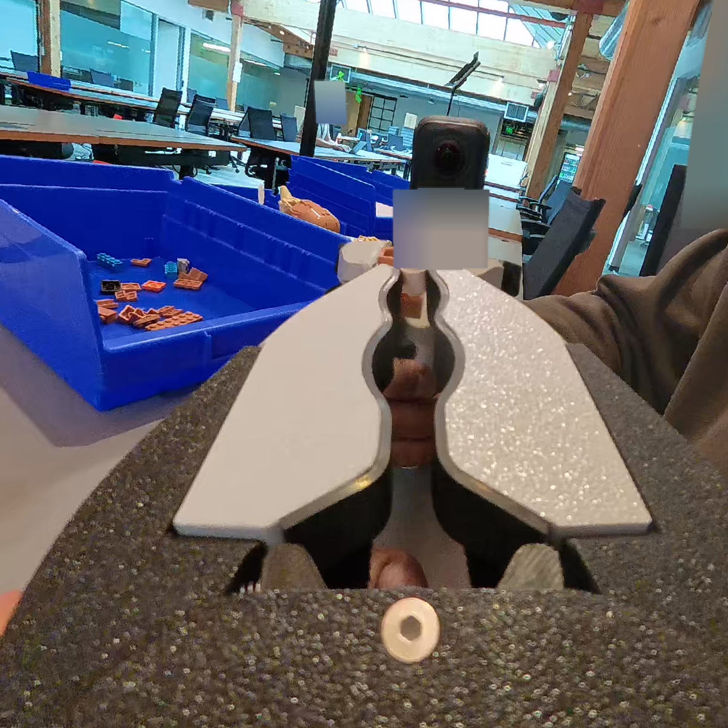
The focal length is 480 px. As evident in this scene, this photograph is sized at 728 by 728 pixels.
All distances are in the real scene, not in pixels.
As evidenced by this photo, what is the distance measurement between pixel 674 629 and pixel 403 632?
0.099 ft

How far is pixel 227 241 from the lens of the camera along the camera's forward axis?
50.2 centimetres

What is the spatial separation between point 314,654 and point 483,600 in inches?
0.72

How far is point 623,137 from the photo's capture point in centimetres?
142.8

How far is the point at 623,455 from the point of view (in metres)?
0.072

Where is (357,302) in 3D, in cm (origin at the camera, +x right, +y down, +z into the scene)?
(-0.1, -1.5, 10.8)

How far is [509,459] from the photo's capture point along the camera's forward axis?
7.3cm

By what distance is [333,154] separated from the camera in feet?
15.229

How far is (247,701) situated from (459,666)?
2.0 cm

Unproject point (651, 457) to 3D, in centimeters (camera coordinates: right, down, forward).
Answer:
(4.4, 1.4, 7.1)

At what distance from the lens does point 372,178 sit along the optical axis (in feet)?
3.470

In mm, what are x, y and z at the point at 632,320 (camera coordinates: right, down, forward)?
(238, -41, 396)

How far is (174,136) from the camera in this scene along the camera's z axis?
2812mm

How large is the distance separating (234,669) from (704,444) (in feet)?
1.118

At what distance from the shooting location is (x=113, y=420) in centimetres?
31.2

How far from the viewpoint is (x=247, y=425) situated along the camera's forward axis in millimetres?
83
